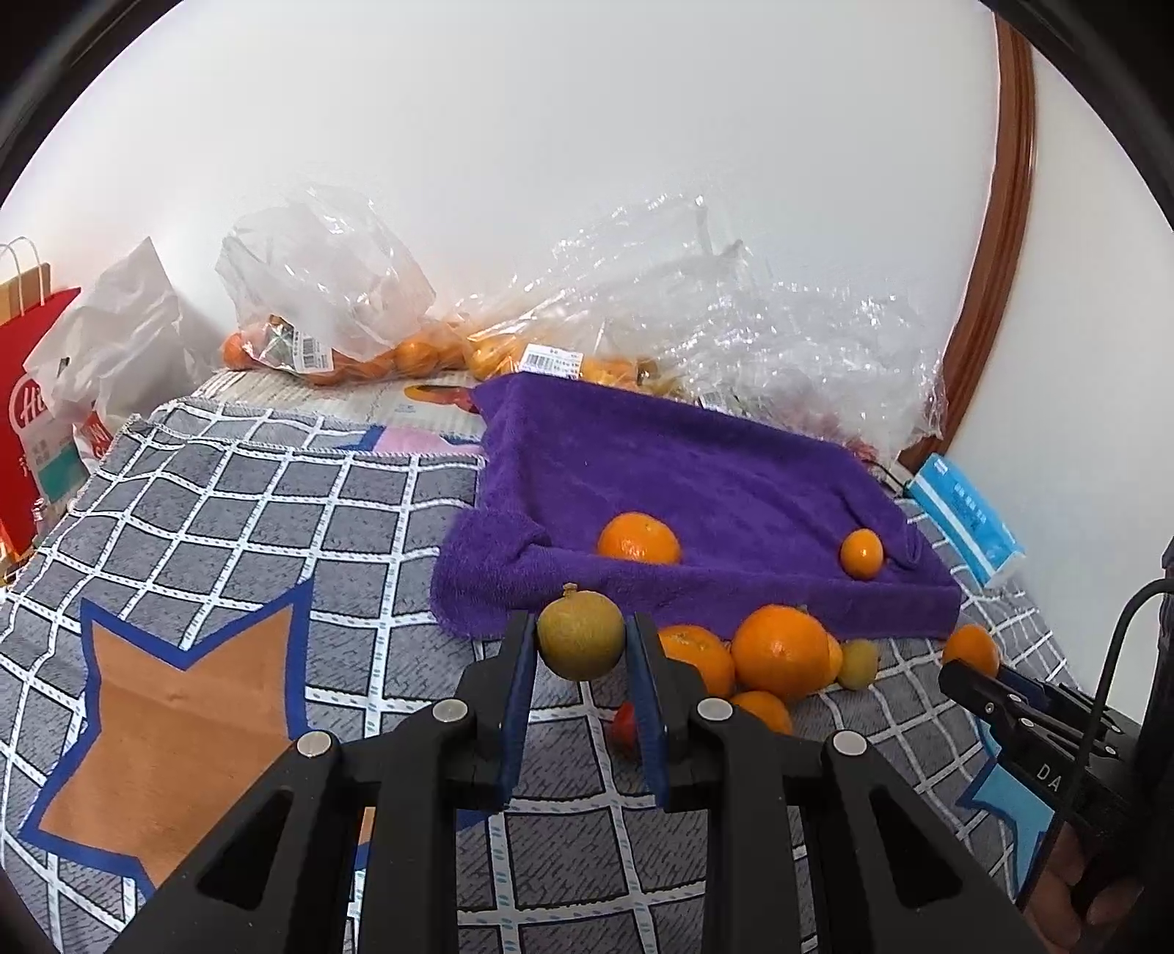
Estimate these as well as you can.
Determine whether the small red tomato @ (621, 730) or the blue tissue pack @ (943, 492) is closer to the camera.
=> the small red tomato
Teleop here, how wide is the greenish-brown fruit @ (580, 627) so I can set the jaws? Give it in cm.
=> 2.4 centimetres
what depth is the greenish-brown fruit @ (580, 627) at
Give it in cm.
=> 11.1 centimetres
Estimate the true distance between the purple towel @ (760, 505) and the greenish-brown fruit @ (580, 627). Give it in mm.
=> 253 millimetres
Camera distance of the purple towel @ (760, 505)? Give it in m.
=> 0.322 metres
